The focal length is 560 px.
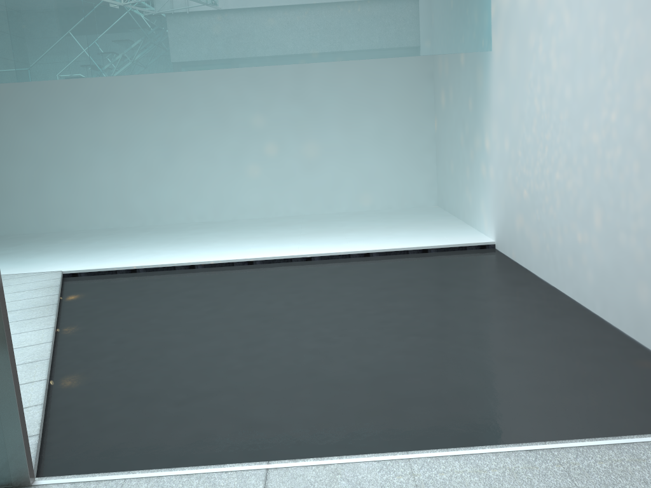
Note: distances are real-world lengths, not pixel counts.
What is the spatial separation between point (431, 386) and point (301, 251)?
2683mm

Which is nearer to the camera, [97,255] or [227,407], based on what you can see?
[227,407]

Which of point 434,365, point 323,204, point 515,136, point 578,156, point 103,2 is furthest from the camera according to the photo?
point 323,204

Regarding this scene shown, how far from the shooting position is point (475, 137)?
5185mm

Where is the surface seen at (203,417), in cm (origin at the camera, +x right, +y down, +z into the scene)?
(-48, 77, 224)

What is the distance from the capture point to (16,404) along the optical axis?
171 centimetres

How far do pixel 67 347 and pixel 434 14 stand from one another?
3578 mm

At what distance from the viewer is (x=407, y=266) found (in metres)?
4.40

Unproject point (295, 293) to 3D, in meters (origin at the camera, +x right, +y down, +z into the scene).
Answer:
(-0.21, 0.48, 3.86)

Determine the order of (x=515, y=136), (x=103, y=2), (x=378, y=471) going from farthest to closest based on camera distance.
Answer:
1. (x=103, y=2)
2. (x=515, y=136)
3. (x=378, y=471)

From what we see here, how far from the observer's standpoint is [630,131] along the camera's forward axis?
2637 mm

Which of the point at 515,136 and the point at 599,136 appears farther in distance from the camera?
the point at 515,136

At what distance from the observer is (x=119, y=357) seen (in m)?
2.93

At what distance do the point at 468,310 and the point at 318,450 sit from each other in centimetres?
161

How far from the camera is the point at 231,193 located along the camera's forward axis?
23.0 feet

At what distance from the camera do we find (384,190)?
23.1 feet

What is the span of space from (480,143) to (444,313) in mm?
2277

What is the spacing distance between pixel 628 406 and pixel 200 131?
576 centimetres

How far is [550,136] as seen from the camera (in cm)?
353

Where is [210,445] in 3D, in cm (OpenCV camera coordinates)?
(-41, 80, 204)

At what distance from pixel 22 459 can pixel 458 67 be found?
5.07 meters

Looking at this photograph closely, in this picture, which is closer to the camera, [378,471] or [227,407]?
[378,471]

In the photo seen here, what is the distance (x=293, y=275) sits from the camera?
436 cm
